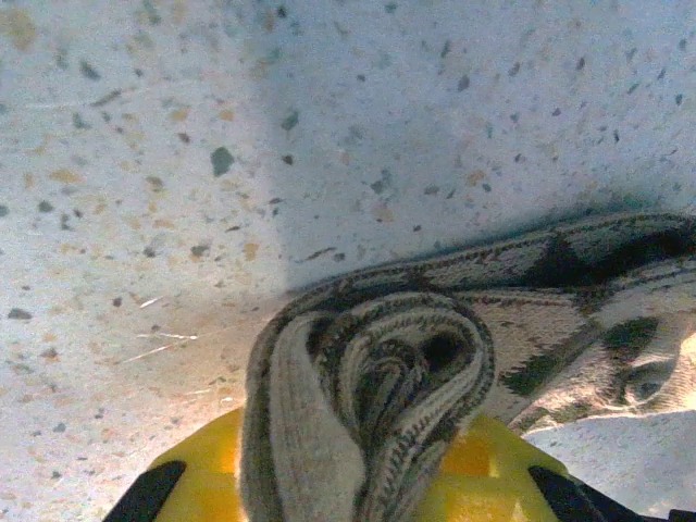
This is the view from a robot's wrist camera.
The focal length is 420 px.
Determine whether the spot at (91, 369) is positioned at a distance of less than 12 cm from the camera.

yes

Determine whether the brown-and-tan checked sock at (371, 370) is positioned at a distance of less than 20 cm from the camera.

yes

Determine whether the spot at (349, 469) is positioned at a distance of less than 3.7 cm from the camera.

no

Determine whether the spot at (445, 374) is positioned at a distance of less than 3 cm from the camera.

no

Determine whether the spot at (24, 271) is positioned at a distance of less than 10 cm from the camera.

yes

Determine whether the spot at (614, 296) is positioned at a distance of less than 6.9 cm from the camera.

no

